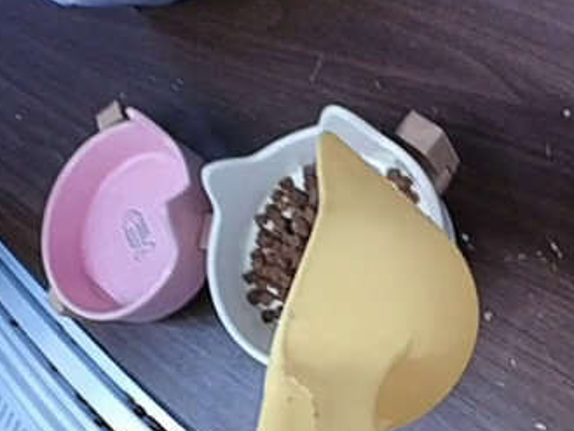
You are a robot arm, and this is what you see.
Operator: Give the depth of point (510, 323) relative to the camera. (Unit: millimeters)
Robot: Estimated at 287 millimeters.
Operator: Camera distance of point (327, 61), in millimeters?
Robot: I'd say 379 millimeters.
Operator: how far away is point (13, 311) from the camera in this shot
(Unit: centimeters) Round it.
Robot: Somewhere near 47 centimeters.
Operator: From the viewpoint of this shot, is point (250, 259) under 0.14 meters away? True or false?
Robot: false
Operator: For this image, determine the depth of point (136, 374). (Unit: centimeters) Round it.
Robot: Around 39 centimeters.
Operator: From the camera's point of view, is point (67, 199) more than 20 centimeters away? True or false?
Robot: true
